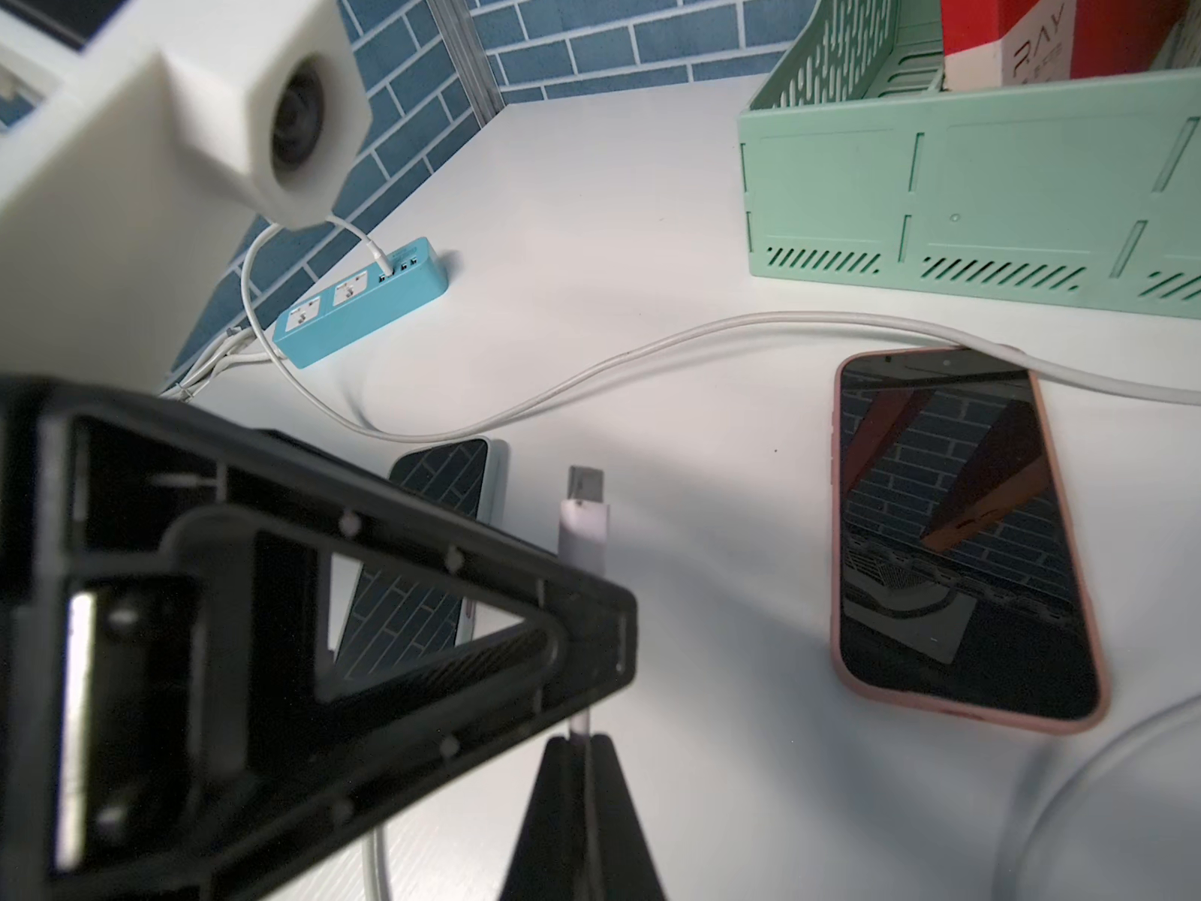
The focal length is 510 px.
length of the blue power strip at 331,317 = 16.0 cm
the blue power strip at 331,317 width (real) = 5.2 cm
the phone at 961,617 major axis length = 15.0 cm
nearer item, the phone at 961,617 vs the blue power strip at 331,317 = The phone
